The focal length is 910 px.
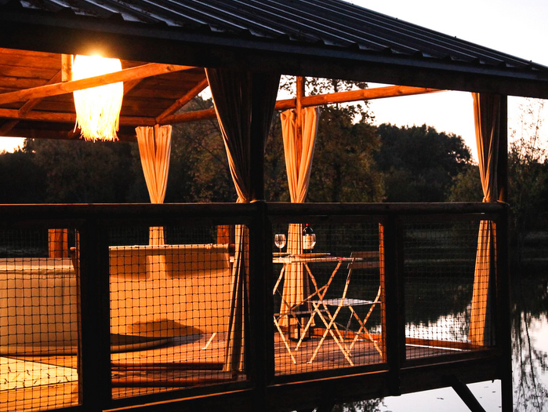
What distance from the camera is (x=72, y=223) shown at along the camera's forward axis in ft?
15.8

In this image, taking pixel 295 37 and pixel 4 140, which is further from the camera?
pixel 4 140

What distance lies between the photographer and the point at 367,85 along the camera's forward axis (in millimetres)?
27730

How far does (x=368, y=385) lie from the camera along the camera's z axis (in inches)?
245

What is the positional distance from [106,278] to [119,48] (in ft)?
4.05

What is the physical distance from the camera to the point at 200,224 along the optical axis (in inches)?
210

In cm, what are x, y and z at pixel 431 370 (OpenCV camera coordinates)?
(113, 118, 655)

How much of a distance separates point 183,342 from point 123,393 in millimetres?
2445

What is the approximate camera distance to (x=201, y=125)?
93.8 ft

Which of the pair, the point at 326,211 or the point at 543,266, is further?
the point at 543,266

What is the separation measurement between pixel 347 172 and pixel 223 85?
21.2 m

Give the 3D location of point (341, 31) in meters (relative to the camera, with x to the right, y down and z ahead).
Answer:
(0.47, -1.22, 6.43)

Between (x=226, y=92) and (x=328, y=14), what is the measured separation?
2040mm

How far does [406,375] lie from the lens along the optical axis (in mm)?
6417

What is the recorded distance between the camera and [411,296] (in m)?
27.4

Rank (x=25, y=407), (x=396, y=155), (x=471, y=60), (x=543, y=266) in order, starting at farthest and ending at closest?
(x=396, y=155)
(x=543, y=266)
(x=471, y=60)
(x=25, y=407)

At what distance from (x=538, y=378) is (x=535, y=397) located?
48.5 inches

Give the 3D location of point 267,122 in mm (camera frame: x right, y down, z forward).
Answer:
(-40, -526, 5791)

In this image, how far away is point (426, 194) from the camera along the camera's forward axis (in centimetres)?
4033

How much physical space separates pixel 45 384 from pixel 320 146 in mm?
21396

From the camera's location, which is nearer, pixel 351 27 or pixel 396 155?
pixel 351 27

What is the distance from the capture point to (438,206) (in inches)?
255

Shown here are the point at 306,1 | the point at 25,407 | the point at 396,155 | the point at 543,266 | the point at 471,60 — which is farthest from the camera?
the point at 396,155
